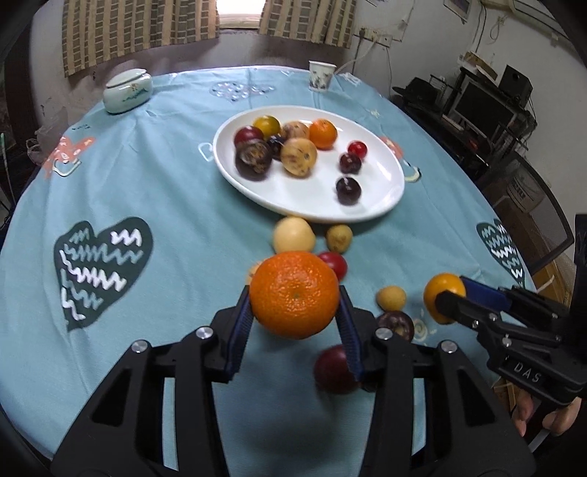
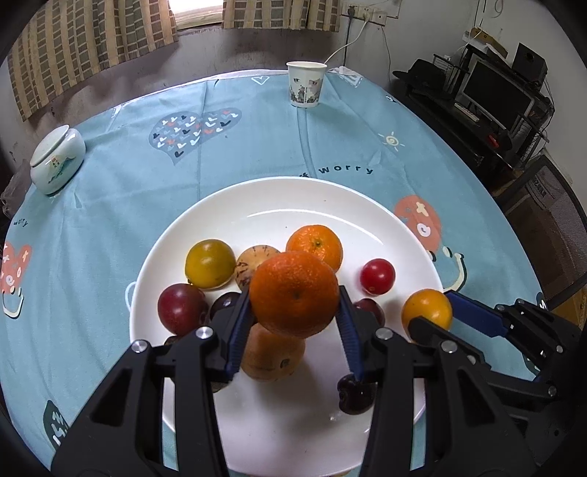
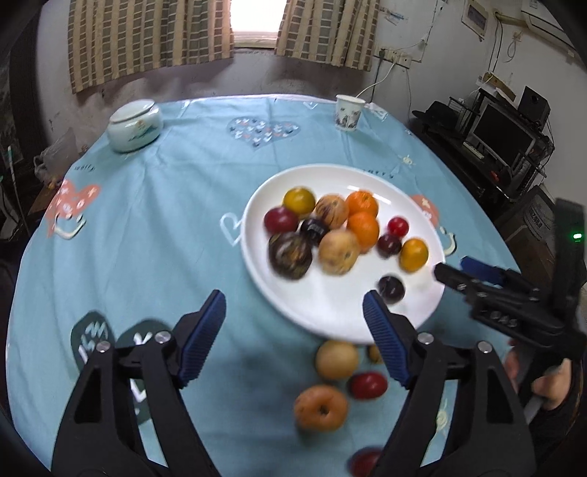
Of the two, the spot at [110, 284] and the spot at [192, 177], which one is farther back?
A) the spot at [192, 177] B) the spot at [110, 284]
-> A
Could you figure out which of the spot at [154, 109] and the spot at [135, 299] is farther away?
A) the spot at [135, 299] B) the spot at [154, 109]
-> B
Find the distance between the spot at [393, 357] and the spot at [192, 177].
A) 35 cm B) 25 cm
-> A
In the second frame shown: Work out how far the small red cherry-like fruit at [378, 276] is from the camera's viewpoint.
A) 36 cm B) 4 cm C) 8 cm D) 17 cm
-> D
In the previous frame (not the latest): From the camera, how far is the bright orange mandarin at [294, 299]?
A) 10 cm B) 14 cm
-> A
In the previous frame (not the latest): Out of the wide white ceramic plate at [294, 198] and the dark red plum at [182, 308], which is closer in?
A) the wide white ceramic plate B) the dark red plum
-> B
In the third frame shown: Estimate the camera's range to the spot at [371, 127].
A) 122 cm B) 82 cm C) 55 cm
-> C
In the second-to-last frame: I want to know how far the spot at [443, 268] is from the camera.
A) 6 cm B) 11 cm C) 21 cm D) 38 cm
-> C
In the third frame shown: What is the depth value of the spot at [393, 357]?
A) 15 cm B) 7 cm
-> B
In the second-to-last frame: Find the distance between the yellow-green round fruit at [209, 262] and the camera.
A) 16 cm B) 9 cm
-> A
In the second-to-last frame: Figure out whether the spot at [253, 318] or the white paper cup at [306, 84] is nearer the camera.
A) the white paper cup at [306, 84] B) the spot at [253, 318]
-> B
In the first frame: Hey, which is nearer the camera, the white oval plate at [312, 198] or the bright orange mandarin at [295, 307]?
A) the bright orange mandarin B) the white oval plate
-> A
